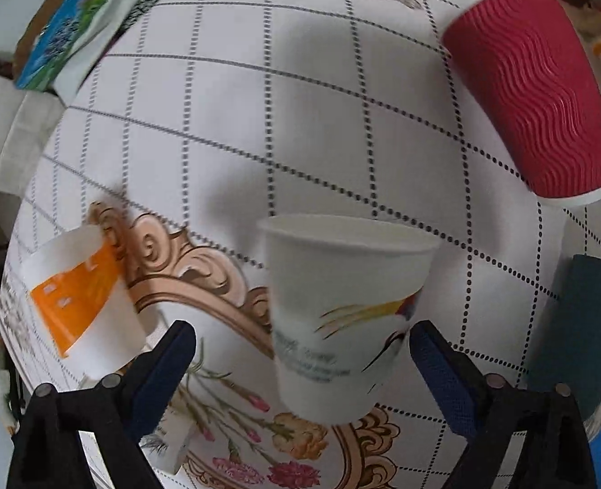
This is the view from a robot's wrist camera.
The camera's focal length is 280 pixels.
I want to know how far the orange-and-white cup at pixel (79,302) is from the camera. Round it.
The depth is 12 centimetres.
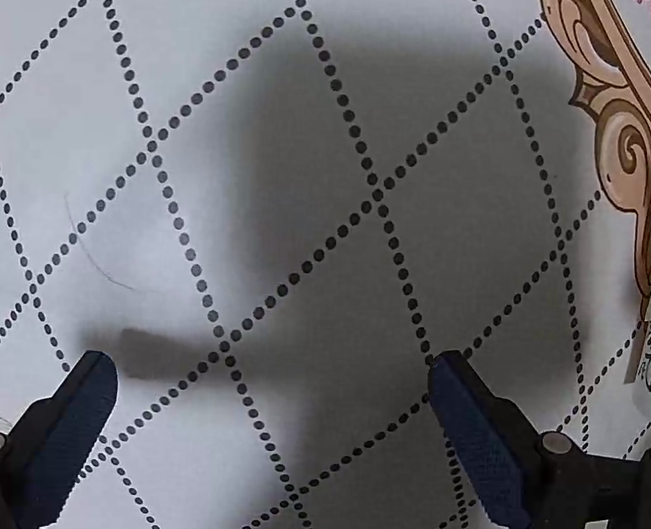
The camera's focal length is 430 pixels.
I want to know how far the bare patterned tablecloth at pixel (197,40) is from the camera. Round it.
The depth is 14 centimetres.
